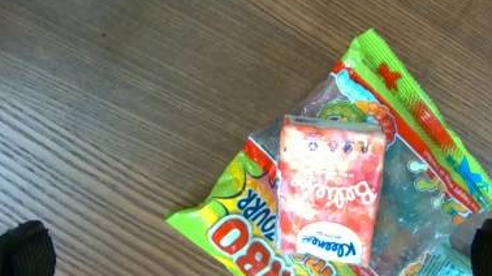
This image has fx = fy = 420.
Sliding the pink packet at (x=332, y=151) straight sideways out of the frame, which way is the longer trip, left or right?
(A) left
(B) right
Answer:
A
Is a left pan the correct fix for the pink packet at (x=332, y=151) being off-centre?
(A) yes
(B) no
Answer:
B
